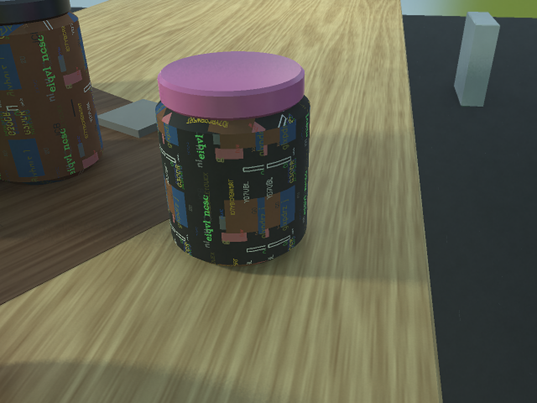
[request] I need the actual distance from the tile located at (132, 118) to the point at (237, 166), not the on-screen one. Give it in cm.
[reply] 26.1 cm.
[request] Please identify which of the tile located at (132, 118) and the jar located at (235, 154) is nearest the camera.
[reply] The jar.
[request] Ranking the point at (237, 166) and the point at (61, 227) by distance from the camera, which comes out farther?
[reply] The point at (61, 227).
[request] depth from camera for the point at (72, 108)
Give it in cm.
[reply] 37.1 cm.
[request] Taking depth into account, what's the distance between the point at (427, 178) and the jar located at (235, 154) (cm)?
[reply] 165.5 cm.
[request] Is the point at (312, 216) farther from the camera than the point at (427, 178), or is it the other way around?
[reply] The point at (427, 178).
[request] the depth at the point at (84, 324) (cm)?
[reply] 25.7 cm.
